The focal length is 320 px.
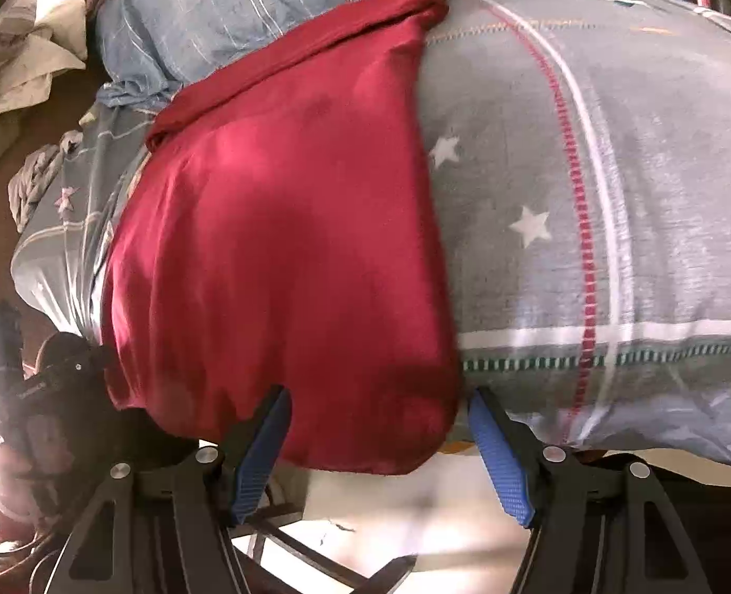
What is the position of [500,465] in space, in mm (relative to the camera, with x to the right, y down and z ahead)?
(38, 48, 78)

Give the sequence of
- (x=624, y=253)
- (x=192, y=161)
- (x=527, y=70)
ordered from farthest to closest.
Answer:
(x=192, y=161) → (x=527, y=70) → (x=624, y=253)

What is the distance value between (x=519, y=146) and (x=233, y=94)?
269 mm

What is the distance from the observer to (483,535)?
13.75 inches

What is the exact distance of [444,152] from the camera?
123 millimetres

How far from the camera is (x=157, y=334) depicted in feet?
0.540

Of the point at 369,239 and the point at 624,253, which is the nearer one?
the point at 624,253

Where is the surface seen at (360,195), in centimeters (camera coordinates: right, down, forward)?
(-0.2, -4.1, 12.6)

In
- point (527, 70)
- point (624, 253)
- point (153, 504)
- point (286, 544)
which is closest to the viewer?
point (153, 504)

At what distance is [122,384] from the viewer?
0.724 feet

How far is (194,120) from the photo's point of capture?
277mm

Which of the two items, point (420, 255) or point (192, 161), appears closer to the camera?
point (420, 255)

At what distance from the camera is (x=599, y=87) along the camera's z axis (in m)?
0.095

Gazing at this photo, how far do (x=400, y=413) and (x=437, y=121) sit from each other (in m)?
0.124

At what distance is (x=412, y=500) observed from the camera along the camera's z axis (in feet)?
1.360

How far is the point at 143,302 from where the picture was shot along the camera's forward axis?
7.54 inches

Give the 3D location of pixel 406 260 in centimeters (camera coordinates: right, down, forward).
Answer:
(1.4, -1.3, 11.2)

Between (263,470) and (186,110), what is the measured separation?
372mm

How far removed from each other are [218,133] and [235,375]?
0.173m

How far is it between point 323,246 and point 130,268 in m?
0.195

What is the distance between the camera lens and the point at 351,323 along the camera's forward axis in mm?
120

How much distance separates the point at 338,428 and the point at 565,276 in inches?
3.95

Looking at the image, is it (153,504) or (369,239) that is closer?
(153,504)
